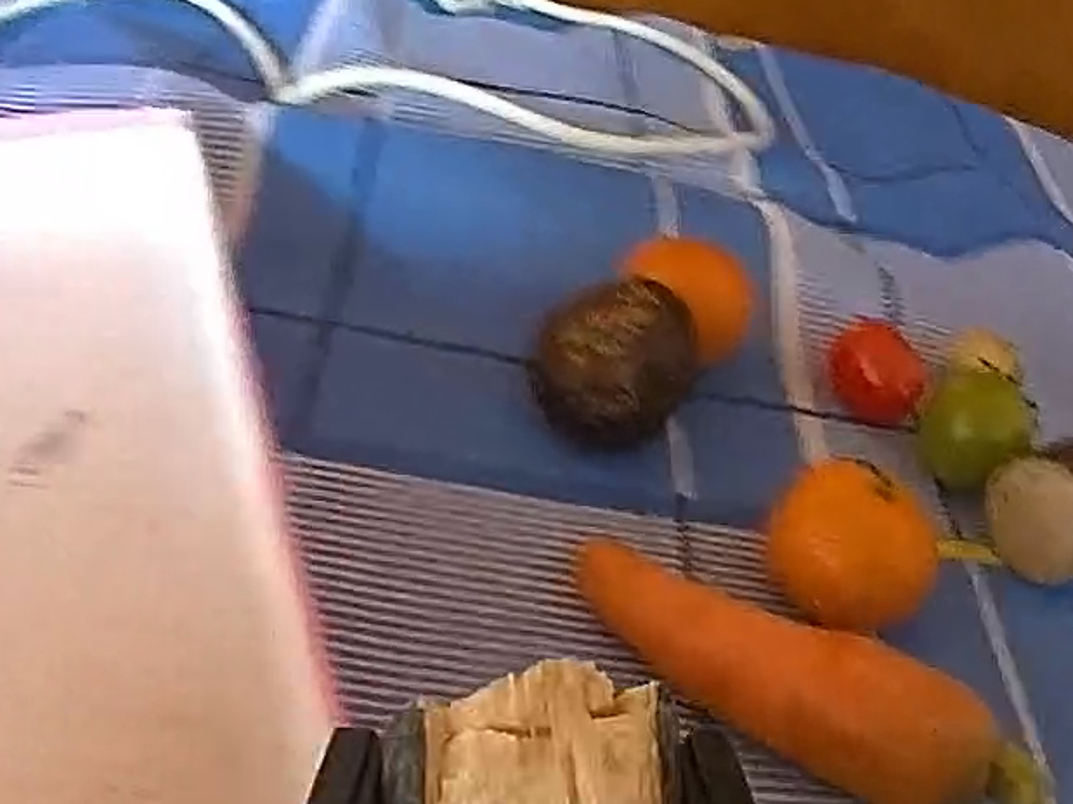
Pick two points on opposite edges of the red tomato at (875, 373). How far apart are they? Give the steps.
Actual span ≈ 3.1 cm
Opposite edges: (825, 349), (923, 397)
Span in the image = sqrt((923 - 825)^2 + (397 - 349)^2) = 109 px
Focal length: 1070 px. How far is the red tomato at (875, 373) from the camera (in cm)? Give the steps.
Depth = focal length * actual span / span in the image = 1070 * 3.1 / 109 = 30.4 cm
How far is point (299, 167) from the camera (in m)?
0.31
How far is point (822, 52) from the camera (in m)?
0.49
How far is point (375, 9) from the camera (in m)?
0.41
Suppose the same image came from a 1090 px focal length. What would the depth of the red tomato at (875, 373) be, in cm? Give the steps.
Depth = focal length * actual span / span in the image = 1090 * 3.1 / 109 = 31.0 cm
